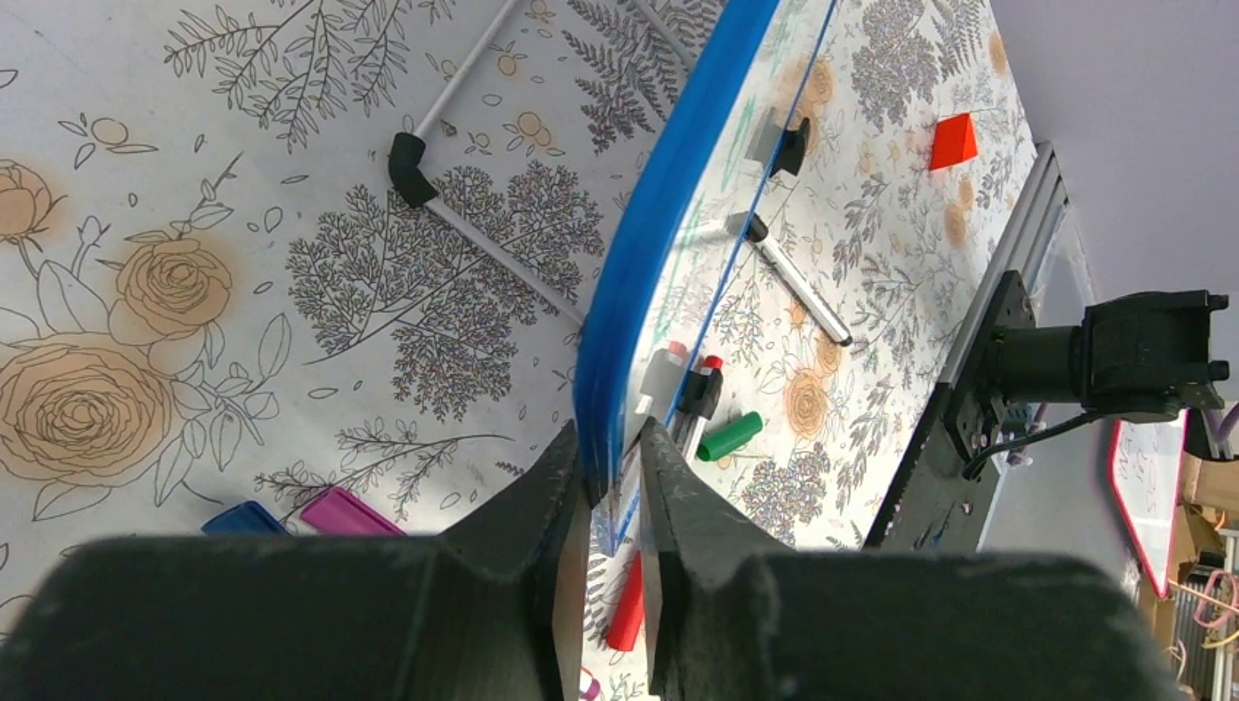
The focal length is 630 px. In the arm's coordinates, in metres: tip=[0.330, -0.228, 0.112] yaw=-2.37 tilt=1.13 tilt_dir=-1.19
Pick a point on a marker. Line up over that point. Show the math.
Marker: at (827, 320)
Going straight down, the gripper lands at: (440, 432)
Offset right in the picture ~ 0.238 m
Offset up in the picture ~ 0.067 m
Picture right, in the arm's axes = (cos(yaw), sin(yaw)) = (cos(-2.37), sin(-2.37)) = (-0.717, -0.697)
Picture up, in the arm's axes = (-sin(yaw), cos(yaw)) = (0.697, -0.717)
Move = offset right * picture right + offset up * picture up = 0.238 * (-0.717, -0.697) + 0.067 * (0.697, -0.717) = (-0.124, -0.214) m
Target = tip + move = (0.330, -0.228) + (-0.124, -0.214) = (0.206, -0.442) m
Distance to move = sqrt((-0.124)**2 + (-0.214)**2) = 0.247 m
Already lined up (within 0.02 m)? 0.247 >= 0.02, so no
